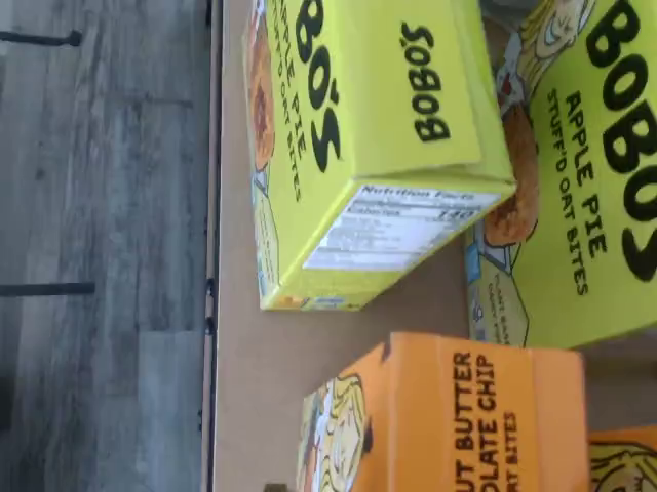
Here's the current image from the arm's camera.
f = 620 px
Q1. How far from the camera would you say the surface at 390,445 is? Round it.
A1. 14 centimeters.

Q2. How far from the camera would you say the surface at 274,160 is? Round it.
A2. 24 centimeters.

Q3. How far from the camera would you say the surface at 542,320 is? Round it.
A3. 25 centimeters.

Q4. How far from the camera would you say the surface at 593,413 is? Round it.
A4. 31 centimeters.

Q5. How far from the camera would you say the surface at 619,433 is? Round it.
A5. 20 centimeters.

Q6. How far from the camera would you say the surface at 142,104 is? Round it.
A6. 109 centimeters.

